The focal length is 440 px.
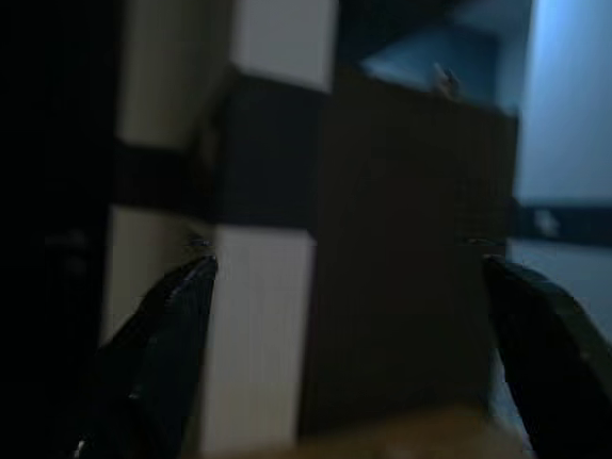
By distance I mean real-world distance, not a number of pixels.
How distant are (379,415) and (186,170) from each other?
57.7cm

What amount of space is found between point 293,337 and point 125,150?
50.7cm

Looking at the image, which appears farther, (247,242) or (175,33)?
(175,33)

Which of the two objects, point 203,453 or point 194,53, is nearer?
point 203,453

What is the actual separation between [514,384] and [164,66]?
896 millimetres

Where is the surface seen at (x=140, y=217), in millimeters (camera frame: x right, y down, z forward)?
(-325, -23, 862)

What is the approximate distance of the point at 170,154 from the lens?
857 millimetres

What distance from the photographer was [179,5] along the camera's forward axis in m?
0.841

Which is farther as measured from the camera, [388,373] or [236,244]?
[388,373]

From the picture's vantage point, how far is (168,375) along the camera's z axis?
0.079 metres

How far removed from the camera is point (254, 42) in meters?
0.592

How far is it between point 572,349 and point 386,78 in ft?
2.565

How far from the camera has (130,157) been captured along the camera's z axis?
0.859m

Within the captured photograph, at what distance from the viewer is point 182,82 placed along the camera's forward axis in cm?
85.1

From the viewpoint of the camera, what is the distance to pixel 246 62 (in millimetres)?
588

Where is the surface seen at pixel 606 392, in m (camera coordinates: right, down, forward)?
(0.045, 0.025, 0.064)

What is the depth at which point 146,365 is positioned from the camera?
0.240 ft
